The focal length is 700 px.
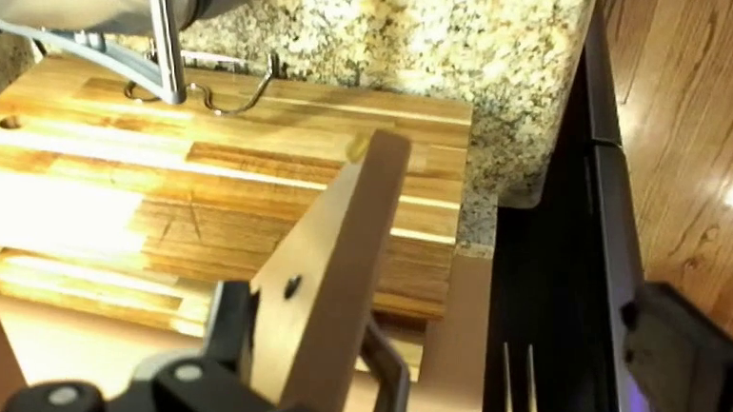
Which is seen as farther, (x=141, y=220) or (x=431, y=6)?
(x=431, y=6)

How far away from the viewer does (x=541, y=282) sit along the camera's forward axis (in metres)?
0.839

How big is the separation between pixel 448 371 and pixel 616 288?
0.889ft

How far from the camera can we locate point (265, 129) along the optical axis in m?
0.715

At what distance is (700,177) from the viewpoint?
1.961m

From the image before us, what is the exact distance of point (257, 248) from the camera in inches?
22.47

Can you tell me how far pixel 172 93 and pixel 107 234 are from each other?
0.445 feet

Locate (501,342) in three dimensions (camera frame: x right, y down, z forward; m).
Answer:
(0.142, 0.145, 0.747)

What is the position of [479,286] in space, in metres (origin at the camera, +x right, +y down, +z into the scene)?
(0.119, 0.087, 0.752)

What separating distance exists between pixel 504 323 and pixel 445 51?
0.302 m

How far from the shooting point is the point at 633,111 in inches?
73.90

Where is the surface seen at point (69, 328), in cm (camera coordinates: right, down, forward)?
(-28.5, 11.7, 64.3)

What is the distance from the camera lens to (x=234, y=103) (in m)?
0.756

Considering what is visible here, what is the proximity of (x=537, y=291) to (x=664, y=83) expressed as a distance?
1.193 m

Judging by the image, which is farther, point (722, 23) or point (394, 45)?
point (722, 23)

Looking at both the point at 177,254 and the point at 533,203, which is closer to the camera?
the point at 177,254

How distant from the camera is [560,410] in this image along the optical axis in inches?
27.15

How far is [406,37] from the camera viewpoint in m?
0.768

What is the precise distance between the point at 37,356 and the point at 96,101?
28.4cm

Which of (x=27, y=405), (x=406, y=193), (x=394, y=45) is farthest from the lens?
(x=394, y=45)

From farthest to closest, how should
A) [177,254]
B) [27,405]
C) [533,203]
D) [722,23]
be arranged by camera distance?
[722,23], [533,203], [177,254], [27,405]

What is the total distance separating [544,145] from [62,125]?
528 mm

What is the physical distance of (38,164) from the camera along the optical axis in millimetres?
655
